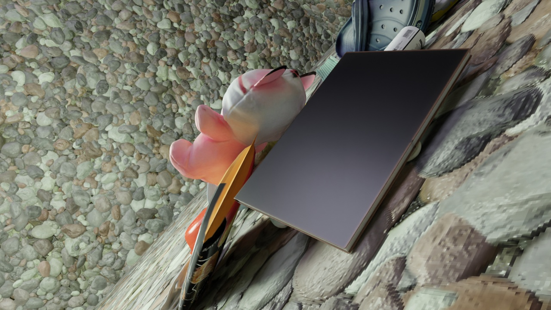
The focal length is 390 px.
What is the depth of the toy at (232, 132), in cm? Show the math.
Edges: (180, 172), (315, 72)
Physical size across the view ~ 22.7 cm
Size in pixels = sqrt((315 - 180)**2 + (172 - 72)**2) = 168 px
Distance from the camera = focal length * physical size / size in pixels = 390 * 22.7 / 168 = 52.7 cm
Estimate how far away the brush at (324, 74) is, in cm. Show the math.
Edges: (321, 60), (414, 158)
Physical size across the view ~ 13.8 cm
Size in pixels = sqrt((414 - 321)**2 + (158 - 60)**2) = 135 px
Distance from the camera = focal length * physical size / size in pixels = 390 * 13.8 / 135 = 39.9 cm
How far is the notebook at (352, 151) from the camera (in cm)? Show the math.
Edges: (441, 49), (319, 241)
Physical size across the view ~ 21.0 cm
Size in pixels = sqrt((441 - 319)**2 + (241 - 49)**2) = 227 px
Distance from the camera = focal length * physical size / size in pixels = 390 * 21.0 / 227 = 36.1 cm
